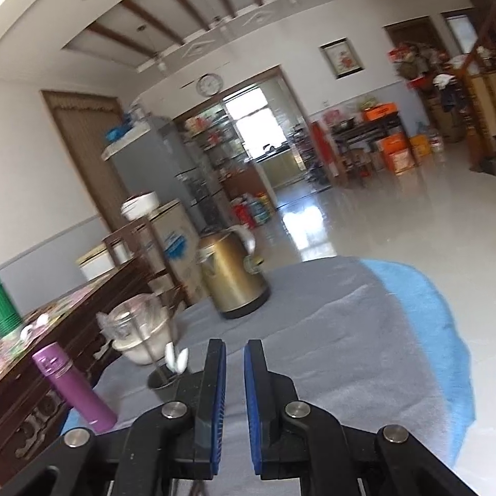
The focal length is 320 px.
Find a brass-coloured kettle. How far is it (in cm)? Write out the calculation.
Pixel: (235, 283)
Edges: (219, 231), (246, 314)
Size in the image = sqrt((246 - 219)**2 + (314 - 231)**2) = 87 px
Physical size ~ 21.9 cm
Depth = focal length * physical size / size in the image = 320 * 21.9 / 87 = 80.6 cm
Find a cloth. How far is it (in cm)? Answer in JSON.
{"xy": [333, 327], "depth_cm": 57.2}
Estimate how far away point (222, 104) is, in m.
4.51
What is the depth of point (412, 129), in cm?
394.1
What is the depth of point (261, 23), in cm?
364.0
